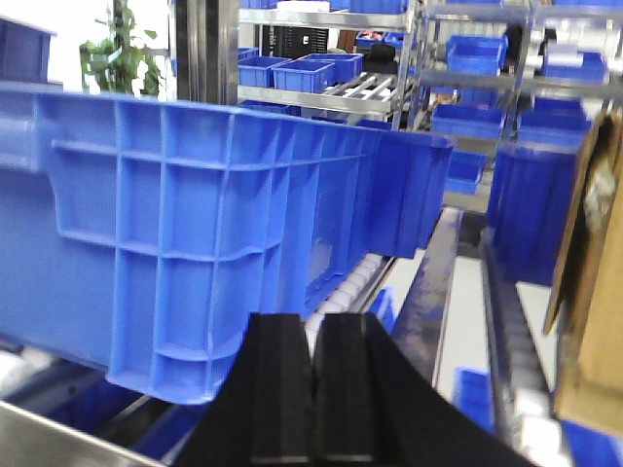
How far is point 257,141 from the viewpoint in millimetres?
263

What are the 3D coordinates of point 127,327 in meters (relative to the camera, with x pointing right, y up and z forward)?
(-0.104, -0.067, 0.279)

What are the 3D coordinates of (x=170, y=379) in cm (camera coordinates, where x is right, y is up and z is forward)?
(-7.7, -9.6, 27.4)

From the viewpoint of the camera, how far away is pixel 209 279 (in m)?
0.263

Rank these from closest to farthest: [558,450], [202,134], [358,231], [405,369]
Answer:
[405,369], [202,134], [558,450], [358,231]

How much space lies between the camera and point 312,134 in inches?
13.45

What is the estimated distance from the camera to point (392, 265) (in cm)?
71.9

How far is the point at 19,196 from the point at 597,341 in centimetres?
35.9

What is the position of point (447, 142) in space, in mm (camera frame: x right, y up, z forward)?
(178, 88, 618)

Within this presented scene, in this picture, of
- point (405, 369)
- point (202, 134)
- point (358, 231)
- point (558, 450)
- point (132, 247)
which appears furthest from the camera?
point (358, 231)

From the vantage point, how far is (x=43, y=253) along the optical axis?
293 mm

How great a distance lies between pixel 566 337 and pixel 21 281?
345 millimetres

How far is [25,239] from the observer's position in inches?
11.64

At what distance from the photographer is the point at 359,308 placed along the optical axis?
51.4 cm

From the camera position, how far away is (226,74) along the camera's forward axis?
3.143 ft

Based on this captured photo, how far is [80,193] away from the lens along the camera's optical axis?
0.275 meters

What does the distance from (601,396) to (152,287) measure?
0.946ft

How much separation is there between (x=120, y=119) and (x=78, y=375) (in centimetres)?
20.0

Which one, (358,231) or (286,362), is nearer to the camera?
(286,362)

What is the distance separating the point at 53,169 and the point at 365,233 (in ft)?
1.421

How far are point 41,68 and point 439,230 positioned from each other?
3.519 feet

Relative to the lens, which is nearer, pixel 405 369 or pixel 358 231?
pixel 405 369

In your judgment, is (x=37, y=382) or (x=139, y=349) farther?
(x=37, y=382)
